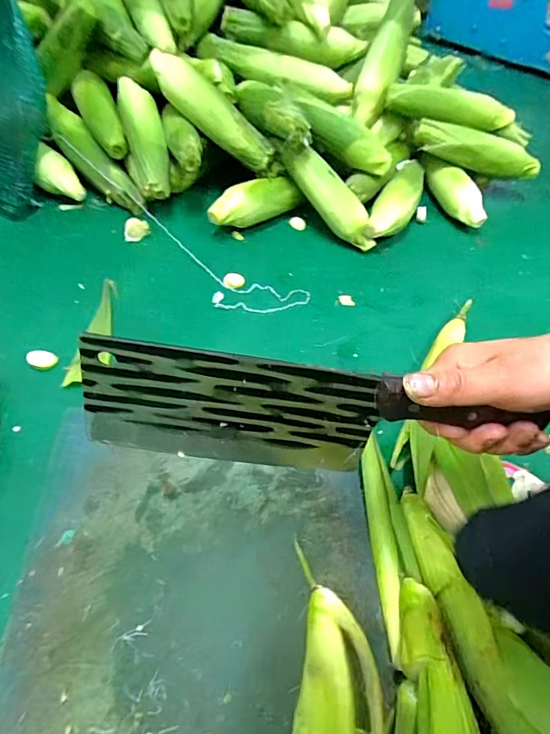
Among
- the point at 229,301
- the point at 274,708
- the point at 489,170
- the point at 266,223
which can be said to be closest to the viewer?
the point at 274,708

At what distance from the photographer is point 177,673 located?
0.35m

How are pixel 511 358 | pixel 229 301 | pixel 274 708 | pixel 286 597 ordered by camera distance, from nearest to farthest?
pixel 511 358 < pixel 274 708 < pixel 286 597 < pixel 229 301

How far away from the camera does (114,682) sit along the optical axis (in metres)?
0.34

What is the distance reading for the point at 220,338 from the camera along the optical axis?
566mm

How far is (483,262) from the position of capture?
704 millimetres

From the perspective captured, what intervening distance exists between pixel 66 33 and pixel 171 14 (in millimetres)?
163

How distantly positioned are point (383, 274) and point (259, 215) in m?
0.21

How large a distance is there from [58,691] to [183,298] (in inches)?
17.12

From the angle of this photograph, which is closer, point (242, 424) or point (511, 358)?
point (511, 358)

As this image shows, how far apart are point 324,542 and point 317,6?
0.79m

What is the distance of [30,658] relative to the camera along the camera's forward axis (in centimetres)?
34.4

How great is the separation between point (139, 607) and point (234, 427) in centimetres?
19.8

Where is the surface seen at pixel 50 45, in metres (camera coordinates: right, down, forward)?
(-0.348, -0.497, 0.681)

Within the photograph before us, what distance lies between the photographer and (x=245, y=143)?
648 millimetres

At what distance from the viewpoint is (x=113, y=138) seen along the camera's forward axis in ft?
2.25

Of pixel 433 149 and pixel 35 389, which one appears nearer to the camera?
pixel 35 389

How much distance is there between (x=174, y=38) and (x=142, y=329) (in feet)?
1.54

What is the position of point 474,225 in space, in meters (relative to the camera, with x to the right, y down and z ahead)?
(0.325, -0.231, 0.716)

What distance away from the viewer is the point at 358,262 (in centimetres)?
67.1

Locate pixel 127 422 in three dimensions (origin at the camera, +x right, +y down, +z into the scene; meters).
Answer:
(-0.098, 0.037, 0.292)

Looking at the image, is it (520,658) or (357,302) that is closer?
(520,658)

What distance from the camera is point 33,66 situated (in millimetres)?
646
